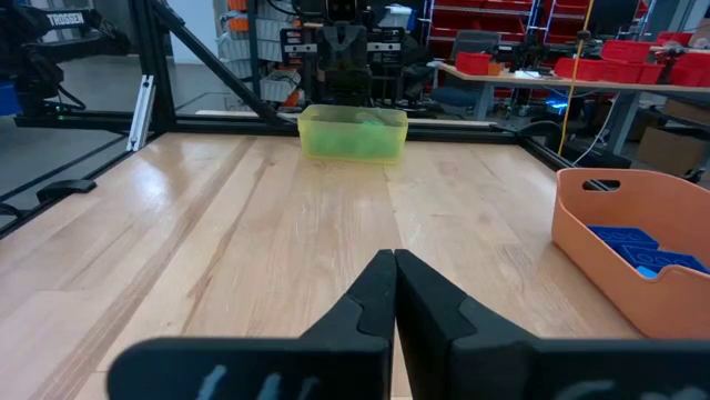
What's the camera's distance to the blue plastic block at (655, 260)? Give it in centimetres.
34.2 centimeters
